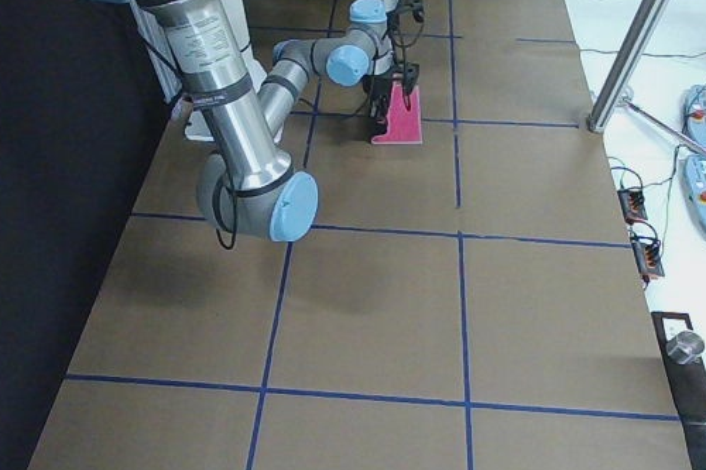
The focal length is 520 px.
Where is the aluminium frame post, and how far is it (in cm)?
(644, 33), 117.6 cm
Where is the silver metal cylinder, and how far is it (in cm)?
(684, 347), 108.9 cm
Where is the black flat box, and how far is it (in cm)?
(692, 390), 106.2 cm
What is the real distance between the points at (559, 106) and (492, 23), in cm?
44.6
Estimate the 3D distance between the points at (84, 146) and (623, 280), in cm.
126.4
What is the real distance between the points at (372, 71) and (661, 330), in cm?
84.9
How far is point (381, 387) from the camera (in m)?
1.03
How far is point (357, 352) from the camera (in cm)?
106.9
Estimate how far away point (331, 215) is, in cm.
126.9
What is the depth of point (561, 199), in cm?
130.4
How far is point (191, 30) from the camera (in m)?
0.66
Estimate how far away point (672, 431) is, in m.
0.98
